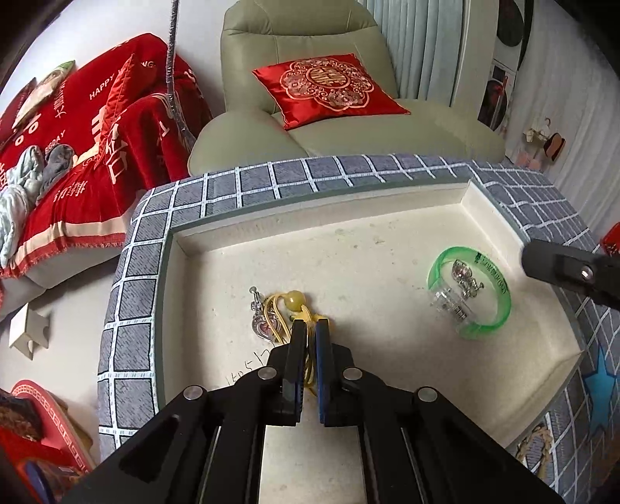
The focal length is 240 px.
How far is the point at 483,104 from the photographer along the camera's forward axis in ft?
3.31

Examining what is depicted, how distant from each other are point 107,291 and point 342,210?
1.11m

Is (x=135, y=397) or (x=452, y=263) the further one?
(x=452, y=263)

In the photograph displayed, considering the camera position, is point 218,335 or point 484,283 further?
point 484,283

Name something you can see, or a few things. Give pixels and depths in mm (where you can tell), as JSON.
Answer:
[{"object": "green bangle", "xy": [503, 287]}, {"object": "cream tray", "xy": [349, 248], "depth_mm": 185}, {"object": "red cushion", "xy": [326, 87], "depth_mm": 587}, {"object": "yellow bead charm", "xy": [295, 301], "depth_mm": 149}, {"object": "pale green armchair", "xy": [349, 128], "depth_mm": 551}, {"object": "silver heart pendant", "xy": [262, 325], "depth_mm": 144}]

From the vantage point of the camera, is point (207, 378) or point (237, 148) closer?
point (207, 378)

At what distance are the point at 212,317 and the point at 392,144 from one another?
54.9 centimetres

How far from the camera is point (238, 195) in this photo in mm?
236

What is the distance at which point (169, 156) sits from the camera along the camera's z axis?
0.51 m

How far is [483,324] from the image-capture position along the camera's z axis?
14.2cm

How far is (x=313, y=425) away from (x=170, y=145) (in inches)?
26.51

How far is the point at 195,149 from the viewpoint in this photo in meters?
0.46

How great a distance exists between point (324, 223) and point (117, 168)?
621 mm

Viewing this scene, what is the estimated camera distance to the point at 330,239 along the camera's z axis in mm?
191

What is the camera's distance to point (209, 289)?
16.4cm

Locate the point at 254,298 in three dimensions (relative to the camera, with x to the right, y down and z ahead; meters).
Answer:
(-0.039, 0.022, 0.157)

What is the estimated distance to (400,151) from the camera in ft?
1.61

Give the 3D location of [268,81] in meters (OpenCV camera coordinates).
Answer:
(-0.153, -0.634, 0.638)
